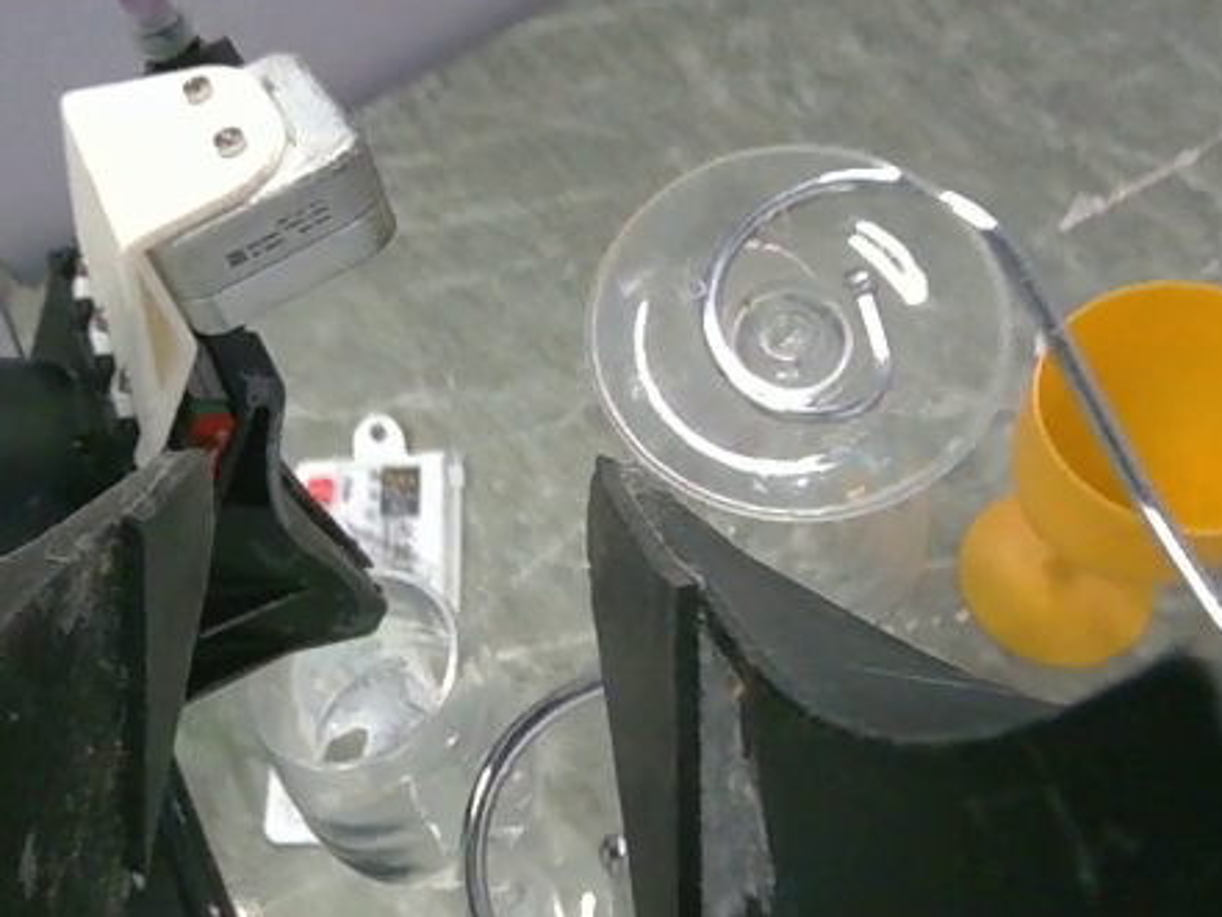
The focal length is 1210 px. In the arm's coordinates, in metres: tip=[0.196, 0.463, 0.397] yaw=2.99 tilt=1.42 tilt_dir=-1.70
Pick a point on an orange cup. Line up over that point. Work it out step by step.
Orange cup: at (1217, 375)
Where the gripper would land: (618, 892)
Offset right in the image ~ 0.213 m
Offset up in the image ~ 0.131 m
Image right, in the arm's axes = (cos(yaw), sin(yaw)) = (cos(2.99), sin(2.99)) = (-0.989, 0.151)
Image up, in the arm's axes = (-sin(yaw), cos(yaw)) = (-0.151, -0.989)
Move = offset right * image right + offset up * image up = 0.213 * (-0.989, 0.151) + 0.131 * (-0.151, -0.989) = (-0.230, -0.097) m
Target = tip + move = (0.196, 0.463) + (-0.230, -0.097) = (-0.034, 0.366) m
Distance to move = sqrt((-0.230)**2 + (-0.097)**2) = 0.250 m
Already lined up (within 0.02 m)? 0.250 >= 0.02, so no
